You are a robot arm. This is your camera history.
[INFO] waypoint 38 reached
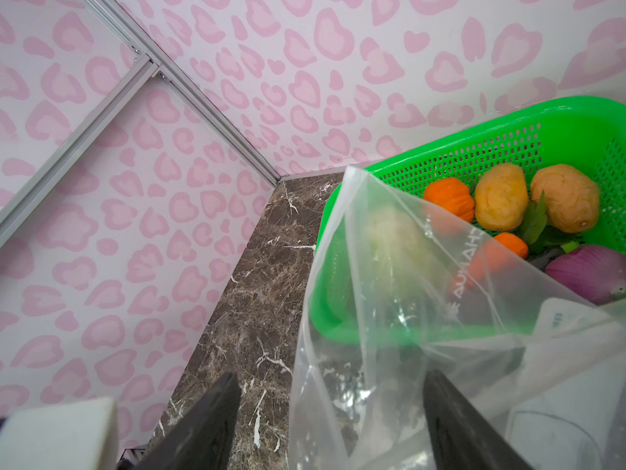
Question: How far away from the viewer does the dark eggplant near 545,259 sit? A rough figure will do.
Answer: 284 mm

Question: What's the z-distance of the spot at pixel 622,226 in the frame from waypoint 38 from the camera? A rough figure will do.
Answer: 255 mm

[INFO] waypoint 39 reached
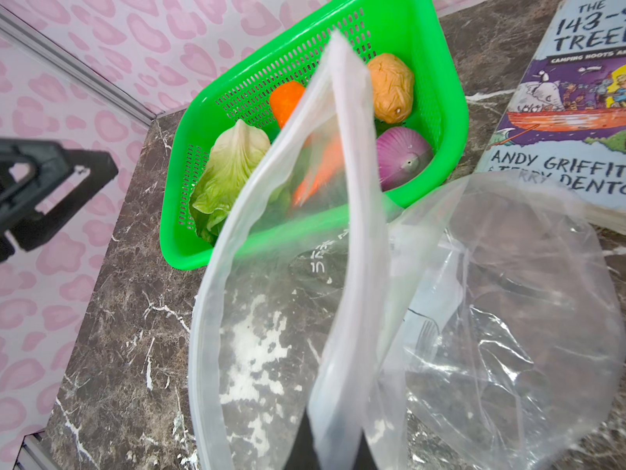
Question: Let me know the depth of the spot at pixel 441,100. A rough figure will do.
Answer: 219 mm

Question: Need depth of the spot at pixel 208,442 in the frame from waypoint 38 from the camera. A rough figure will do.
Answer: 74 mm

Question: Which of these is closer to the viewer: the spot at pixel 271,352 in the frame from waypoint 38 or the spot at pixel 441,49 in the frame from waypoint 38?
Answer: The spot at pixel 441,49 in the frame from waypoint 38

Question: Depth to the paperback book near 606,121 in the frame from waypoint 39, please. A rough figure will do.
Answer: 203 mm

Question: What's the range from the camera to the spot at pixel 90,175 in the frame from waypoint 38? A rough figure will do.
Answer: 566 mm

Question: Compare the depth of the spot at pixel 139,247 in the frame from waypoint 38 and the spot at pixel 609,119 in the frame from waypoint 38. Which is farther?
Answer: The spot at pixel 139,247 in the frame from waypoint 38

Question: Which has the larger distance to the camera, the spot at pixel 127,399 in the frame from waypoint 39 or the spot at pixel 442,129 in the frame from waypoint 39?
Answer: The spot at pixel 127,399 in the frame from waypoint 39

